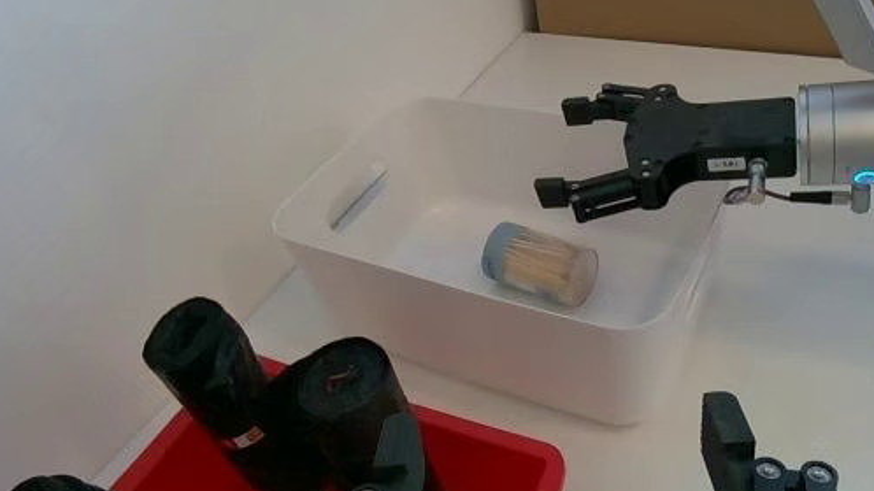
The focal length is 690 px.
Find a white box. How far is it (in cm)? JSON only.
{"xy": [386, 227], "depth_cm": 61.4}
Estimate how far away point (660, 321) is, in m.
0.38
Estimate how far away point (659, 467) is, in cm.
43.1
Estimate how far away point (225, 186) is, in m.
0.55
